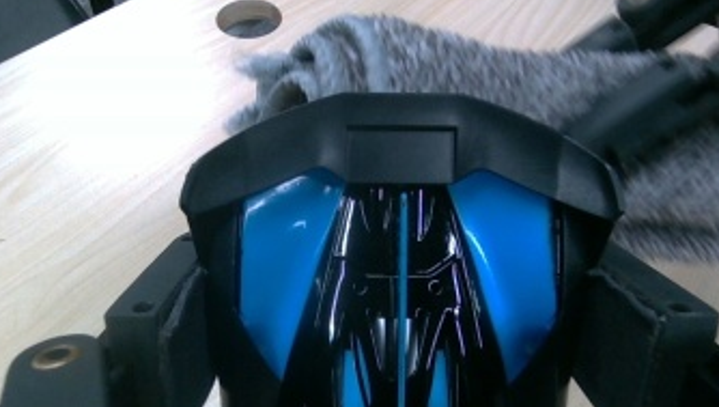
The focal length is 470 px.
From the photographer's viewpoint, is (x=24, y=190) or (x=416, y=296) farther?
(x=24, y=190)

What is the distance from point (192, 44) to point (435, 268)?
0.321 meters

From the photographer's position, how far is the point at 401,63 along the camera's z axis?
129 millimetres

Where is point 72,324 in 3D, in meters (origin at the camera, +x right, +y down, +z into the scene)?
(-0.139, 0.058, 0.216)

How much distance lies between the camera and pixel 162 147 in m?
0.282

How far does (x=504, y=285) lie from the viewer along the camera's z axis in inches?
2.92

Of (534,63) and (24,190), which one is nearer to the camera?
(534,63)

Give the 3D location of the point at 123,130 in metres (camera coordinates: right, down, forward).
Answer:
(-0.147, -0.046, 0.287)

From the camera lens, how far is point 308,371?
0.073m

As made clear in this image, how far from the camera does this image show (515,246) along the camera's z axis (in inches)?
2.91

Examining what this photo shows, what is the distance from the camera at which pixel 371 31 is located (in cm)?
12.9

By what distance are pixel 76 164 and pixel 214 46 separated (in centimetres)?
13.0

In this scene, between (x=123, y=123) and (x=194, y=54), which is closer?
(x=123, y=123)

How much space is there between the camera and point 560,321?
75 millimetres

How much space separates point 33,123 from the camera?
11.20 inches

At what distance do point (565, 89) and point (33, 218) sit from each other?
0.870 ft

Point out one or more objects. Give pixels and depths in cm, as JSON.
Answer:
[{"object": "blue toy", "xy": [399, 289], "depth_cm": 7.4}]

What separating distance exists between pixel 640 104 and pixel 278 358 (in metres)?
0.100
